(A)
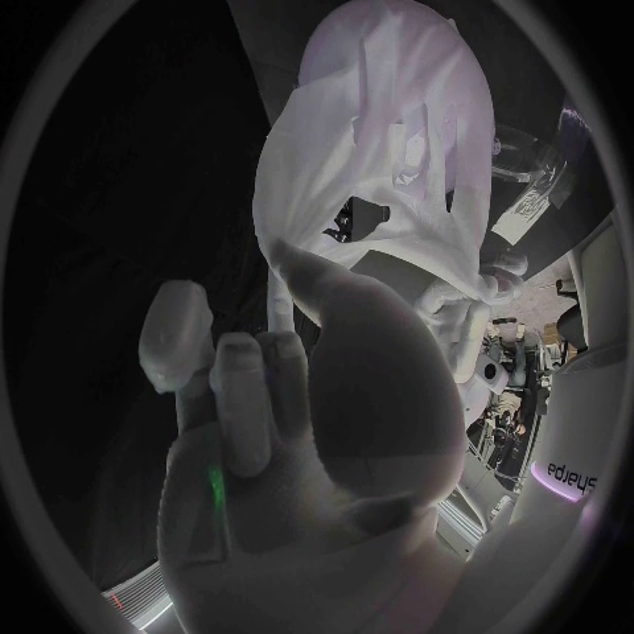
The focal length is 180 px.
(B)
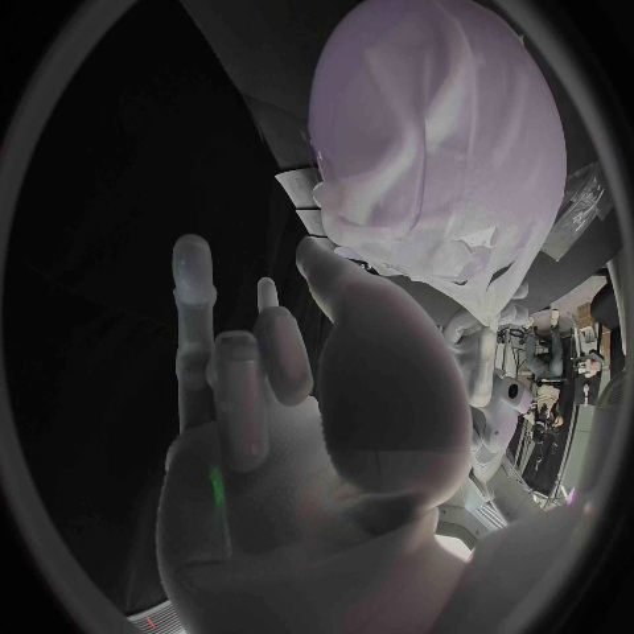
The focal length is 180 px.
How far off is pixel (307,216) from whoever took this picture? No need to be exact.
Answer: Approx. 13 inches.
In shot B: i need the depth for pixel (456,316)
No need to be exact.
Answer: Approx. 17 inches.
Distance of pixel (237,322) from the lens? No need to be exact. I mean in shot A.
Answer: Approx. 36 inches.
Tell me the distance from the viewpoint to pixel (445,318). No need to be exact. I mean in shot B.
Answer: Approx. 19 inches.
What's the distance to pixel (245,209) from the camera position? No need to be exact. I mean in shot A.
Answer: Approx. 26 inches.
